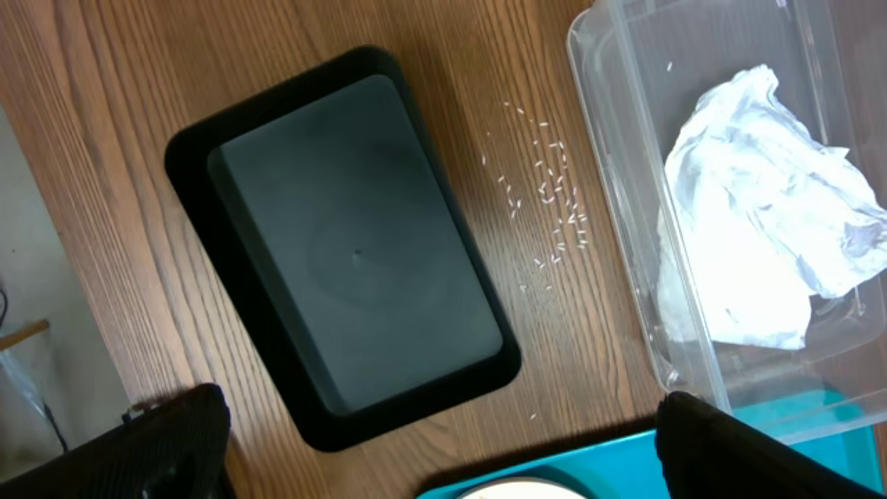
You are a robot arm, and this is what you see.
From the image, the width of the black tray seen at (306, 173) is estimated at 19 cm.
